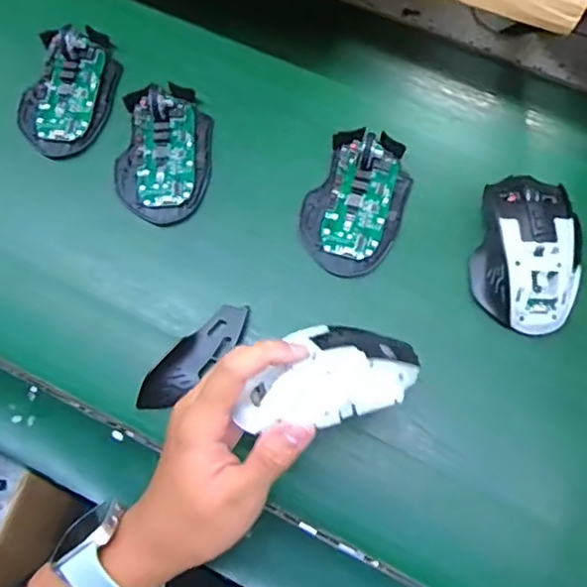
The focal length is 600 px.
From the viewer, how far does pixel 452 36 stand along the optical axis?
0.52m

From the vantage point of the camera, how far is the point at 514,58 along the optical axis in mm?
500

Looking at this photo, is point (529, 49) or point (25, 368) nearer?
point (25, 368)

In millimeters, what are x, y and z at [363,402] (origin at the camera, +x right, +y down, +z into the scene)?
(40, 61, 339)

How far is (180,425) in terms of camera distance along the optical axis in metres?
0.34

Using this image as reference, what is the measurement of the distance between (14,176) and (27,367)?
158 millimetres

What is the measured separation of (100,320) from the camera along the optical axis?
443 mm

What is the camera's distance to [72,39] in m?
0.49

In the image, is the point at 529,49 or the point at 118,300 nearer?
the point at 118,300

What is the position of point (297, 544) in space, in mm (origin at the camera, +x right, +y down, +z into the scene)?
(3, 166, 395)

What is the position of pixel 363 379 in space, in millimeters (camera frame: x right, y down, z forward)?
(40, 49, 341)

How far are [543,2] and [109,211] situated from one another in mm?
337

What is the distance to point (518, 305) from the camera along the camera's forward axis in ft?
1.38

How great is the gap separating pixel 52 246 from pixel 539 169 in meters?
0.41

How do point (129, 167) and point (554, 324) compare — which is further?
point (129, 167)

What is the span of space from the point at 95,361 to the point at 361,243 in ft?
0.70

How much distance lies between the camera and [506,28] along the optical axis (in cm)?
50.8

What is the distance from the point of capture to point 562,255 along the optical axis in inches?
16.29

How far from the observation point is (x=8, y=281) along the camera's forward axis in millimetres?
456

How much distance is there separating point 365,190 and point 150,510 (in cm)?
27.1

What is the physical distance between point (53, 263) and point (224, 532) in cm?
24.4
